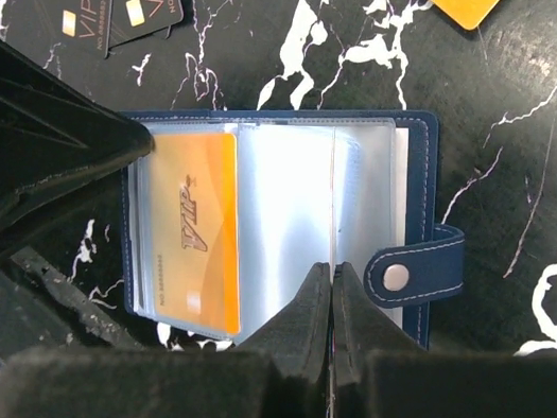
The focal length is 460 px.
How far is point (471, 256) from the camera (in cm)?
17.5
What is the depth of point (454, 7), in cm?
15.1
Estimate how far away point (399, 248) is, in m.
0.166
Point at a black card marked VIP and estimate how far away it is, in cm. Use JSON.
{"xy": [148, 11], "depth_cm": 20.8}
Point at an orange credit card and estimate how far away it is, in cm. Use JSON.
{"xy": [192, 160], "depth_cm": 20.0}
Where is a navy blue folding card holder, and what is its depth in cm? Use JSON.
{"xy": [422, 261], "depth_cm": 16.8}
